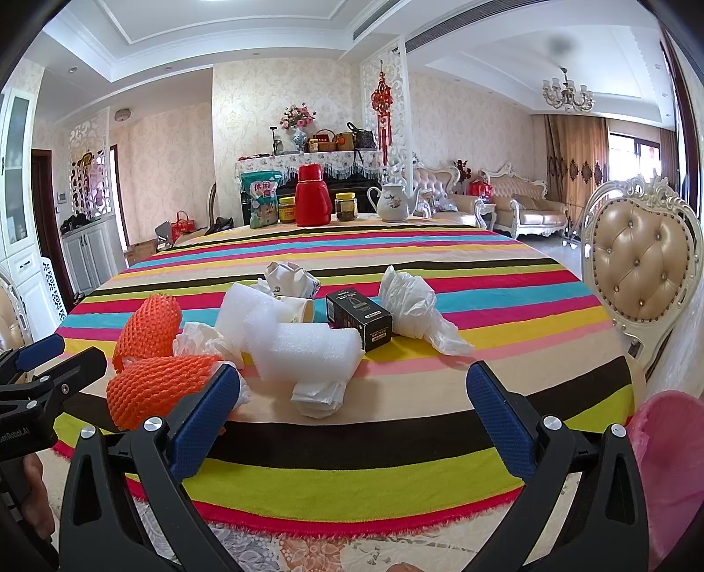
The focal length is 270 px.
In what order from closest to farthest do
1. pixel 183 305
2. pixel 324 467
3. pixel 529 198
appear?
pixel 324 467 → pixel 183 305 → pixel 529 198

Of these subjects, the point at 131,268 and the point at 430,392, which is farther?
the point at 131,268

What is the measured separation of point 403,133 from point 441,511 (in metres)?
2.806

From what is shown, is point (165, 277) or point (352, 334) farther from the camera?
point (165, 277)

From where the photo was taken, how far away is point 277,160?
241.8 centimetres

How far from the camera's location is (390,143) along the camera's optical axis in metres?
2.549

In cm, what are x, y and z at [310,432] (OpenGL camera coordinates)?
(-3.6, -11.5, -19.7)

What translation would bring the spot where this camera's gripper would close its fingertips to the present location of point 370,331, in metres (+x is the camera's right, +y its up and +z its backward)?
(0.016, -0.008, -0.158)

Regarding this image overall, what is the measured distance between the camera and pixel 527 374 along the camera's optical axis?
0.767 ft

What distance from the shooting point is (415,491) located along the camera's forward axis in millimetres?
143

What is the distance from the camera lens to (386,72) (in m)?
2.194

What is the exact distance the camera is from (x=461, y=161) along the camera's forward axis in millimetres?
3536

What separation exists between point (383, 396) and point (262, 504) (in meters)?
0.143

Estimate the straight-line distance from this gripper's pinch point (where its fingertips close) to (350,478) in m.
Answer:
0.099

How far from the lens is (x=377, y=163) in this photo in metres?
2.803

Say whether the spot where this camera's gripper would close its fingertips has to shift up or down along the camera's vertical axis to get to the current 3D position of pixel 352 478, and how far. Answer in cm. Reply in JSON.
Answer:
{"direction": "down", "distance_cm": 9.5}

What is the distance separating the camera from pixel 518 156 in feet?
13.229

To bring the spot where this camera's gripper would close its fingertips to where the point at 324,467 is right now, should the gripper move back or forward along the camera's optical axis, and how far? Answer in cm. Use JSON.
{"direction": "forward", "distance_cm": 3.7}

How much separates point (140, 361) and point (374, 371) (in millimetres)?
233

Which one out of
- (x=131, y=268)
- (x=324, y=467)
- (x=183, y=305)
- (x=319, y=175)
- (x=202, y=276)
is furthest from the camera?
(x=319, y=175)

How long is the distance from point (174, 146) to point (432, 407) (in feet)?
15.126

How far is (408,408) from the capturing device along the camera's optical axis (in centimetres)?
21.7

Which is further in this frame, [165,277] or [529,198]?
[529,198]

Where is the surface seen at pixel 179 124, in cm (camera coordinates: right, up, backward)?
(-268.1, 255.1, -292.4)

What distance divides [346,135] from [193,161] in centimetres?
244.9

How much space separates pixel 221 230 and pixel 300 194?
1.833 metres

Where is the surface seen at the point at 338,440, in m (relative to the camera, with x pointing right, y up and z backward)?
(-0.013, -0.118, -0.190)
